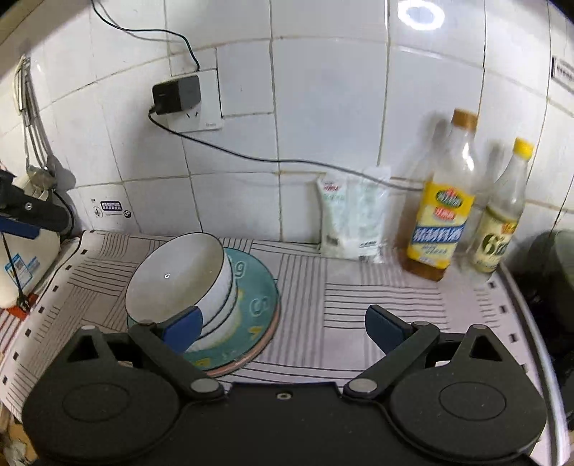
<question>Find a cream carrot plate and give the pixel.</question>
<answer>not in frame</answer>
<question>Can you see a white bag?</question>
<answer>yep</answer>
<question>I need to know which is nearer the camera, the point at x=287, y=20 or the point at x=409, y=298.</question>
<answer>point at x=287, y=20</answer>
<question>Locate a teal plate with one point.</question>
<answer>x=258, y=290</answer>
